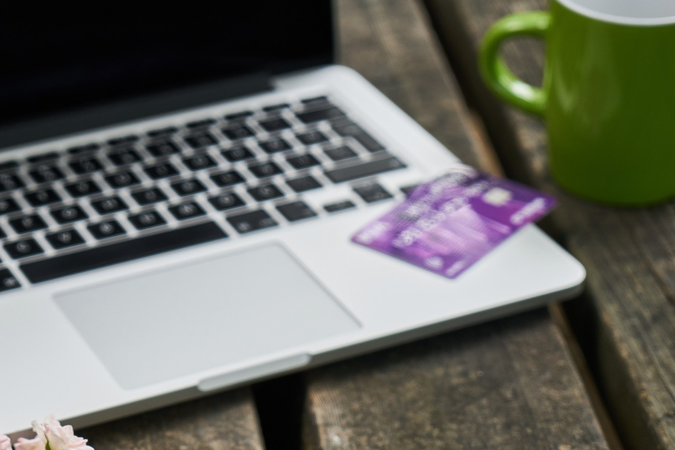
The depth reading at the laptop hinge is 695 millimeters.
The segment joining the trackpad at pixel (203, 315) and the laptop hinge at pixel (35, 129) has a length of 154 millimeters.
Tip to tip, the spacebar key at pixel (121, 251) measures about 85 millimeters.
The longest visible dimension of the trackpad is 104 millimeters.
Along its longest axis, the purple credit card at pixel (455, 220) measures 85 millimeters.
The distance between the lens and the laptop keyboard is 652 millimeters.
